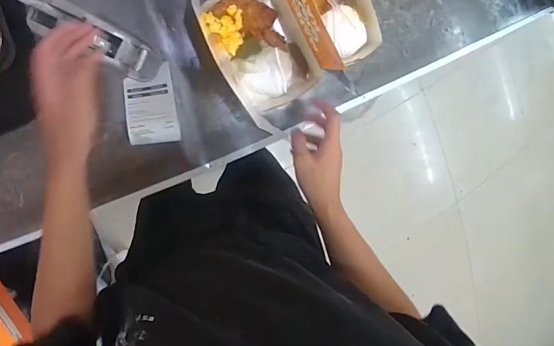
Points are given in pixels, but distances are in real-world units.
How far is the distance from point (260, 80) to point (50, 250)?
0.386m

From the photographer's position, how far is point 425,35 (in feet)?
2.222

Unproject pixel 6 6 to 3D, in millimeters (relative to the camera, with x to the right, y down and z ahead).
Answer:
(-453, -275, 498)

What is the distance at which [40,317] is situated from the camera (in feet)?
1.208

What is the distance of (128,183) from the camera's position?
2.043 ft

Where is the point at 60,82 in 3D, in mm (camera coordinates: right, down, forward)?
(-217, -89, 343)

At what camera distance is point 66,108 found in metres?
0.343

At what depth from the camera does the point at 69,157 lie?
35.5cm

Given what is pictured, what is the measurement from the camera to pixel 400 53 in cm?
67.1

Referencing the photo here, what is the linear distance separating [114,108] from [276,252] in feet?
1.123

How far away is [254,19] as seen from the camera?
1.886ft

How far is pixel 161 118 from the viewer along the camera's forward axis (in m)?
0.583

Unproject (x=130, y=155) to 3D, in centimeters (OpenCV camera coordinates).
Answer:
(-23.5, -2.6, 59.8)

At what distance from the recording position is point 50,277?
0.366 m
